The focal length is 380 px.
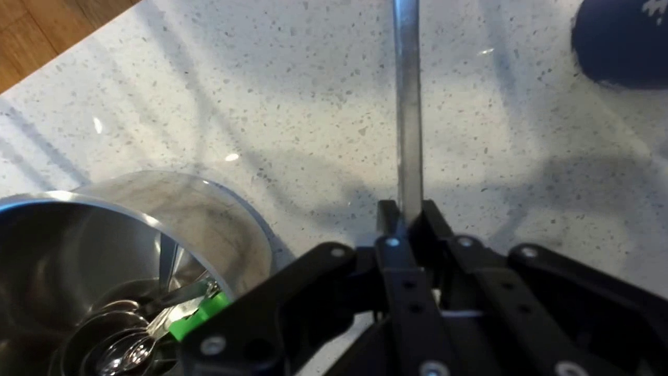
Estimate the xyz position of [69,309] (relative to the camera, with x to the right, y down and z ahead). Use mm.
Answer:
(-193, 87, 277)

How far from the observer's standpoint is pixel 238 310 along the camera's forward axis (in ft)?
0.311

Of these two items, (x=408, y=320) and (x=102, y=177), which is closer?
(x=408, y=320)

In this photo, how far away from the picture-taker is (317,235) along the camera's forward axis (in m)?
0.277

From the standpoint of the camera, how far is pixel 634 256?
0.278m

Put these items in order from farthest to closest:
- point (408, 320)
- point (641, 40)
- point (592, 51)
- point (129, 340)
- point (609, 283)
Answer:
point (129, 340) > point (592, 51) > point (641, 40) > point (609, 283) > point (408, 320)

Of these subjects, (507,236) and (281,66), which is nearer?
(281,66)

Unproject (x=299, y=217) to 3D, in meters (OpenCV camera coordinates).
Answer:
(-0.027, 0.020, 0.274)

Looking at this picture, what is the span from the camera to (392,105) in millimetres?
256

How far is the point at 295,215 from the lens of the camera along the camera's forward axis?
0.274m

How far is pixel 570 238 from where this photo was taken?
275mm

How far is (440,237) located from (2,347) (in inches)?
10.72

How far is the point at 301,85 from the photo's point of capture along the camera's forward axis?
25.4cm

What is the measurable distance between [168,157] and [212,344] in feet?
0.689

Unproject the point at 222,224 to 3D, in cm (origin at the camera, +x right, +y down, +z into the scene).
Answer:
(-6.4, 1.9, 21.1)

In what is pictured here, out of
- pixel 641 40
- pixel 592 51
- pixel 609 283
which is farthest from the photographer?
pixel 592 51

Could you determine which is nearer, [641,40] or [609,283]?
[609,283]

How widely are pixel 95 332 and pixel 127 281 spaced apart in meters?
0.041

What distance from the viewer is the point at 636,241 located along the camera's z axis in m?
0.275

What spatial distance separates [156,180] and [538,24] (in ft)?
0.845

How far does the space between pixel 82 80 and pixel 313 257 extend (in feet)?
0.756

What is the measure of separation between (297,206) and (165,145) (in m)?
0.100

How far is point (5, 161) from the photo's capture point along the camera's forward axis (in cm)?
26.6
